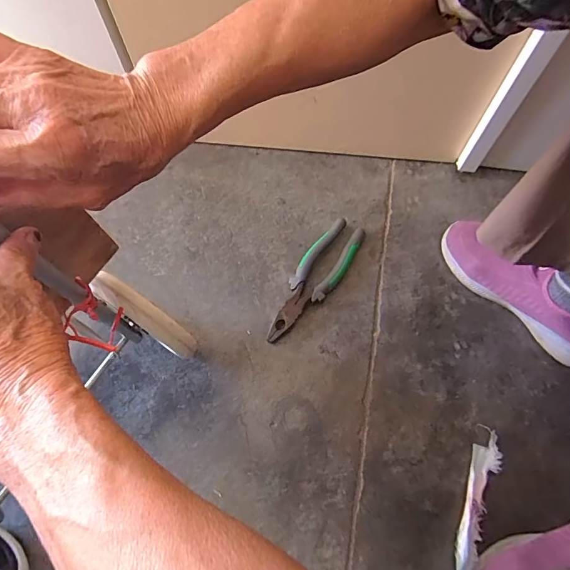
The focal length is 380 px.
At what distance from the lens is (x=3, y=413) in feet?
0.54

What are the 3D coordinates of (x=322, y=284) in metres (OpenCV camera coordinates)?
(0.051, 0.000, 0.542)

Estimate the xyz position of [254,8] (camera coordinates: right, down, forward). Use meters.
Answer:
(-0.019, -0.165, 0.233)

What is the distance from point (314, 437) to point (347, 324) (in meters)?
0.16

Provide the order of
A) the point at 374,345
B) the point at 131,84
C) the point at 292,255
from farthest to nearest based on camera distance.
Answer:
the point at 292,255
the point at 374,345
the point at 131,84

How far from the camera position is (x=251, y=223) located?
595 millimetres

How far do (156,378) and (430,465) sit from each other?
0.36 metres

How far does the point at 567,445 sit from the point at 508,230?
28.8 centimetres

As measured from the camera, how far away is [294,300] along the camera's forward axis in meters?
0.52

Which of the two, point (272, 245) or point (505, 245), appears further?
point (272, 245)

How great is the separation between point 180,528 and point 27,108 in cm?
19.9

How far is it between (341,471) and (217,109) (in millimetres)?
415

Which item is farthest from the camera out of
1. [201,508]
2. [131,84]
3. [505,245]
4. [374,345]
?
[374,345]

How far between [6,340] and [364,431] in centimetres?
41.1

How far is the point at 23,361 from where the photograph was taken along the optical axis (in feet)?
0.57

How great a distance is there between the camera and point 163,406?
48.5 centimetres

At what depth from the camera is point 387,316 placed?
0.54m

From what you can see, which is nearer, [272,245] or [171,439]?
[171,439]

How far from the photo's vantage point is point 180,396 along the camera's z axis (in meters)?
0.49

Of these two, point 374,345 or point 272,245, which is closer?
point 374,345

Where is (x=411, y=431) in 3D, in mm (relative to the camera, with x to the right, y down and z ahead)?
(156, 183, 478)

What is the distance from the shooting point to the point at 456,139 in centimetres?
59.4

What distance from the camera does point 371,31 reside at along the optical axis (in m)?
0.25
